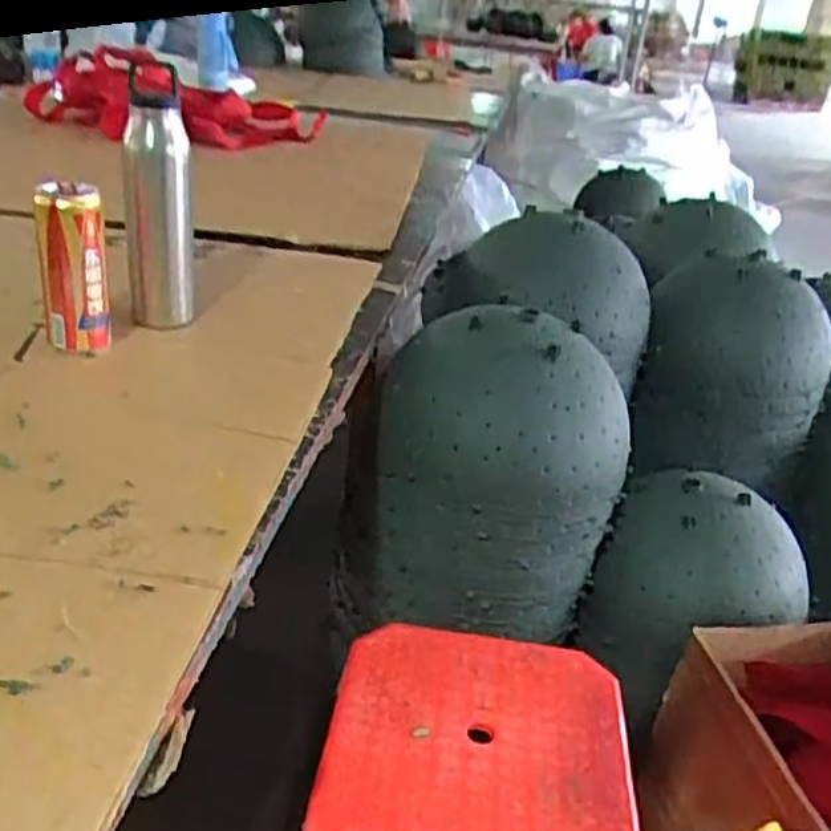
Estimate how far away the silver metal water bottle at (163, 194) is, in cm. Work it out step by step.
Opposite edges: (156, 62), (164, 328)
Physical size ≈ 27.0 cm
Size in the image = sqrt((164 - 156)^2 + (328 - 62)^2) = 266 px
Focal length ≈ 870 px
Depth = focal length * physical size / size in the image = 870 * 27.0 / 266 = 88.3 cm
